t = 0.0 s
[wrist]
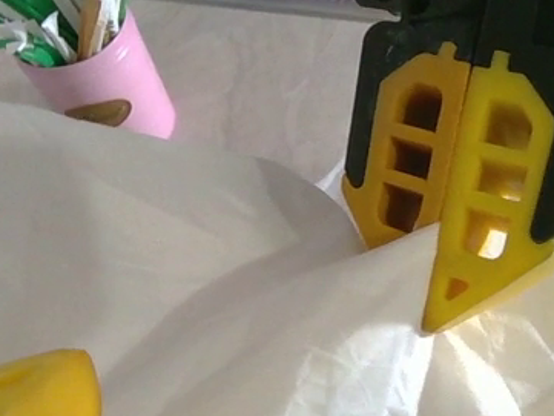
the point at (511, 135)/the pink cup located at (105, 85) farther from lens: the pink cup located at (105, 85)
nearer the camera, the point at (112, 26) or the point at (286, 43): the point at (112, 26)
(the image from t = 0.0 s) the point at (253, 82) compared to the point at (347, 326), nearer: the point at (347, 326)
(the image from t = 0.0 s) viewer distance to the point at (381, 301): 5.1 inches
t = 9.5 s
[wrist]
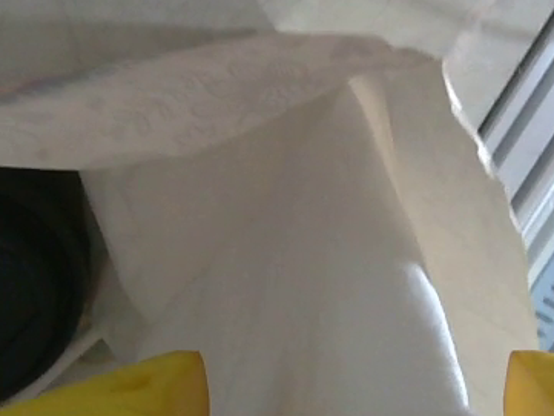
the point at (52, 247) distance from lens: 8.8 inches
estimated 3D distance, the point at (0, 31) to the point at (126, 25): 2.5 inches
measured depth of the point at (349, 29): 13.4 inches
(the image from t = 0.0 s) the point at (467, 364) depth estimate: 5.5 inches
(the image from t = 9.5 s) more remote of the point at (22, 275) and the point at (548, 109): the point at (548, 109)
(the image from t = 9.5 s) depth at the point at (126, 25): 13.0 inches
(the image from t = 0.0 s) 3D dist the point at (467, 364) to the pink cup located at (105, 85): 18.2 inches
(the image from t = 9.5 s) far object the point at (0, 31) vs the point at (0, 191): the point at (0, 31)
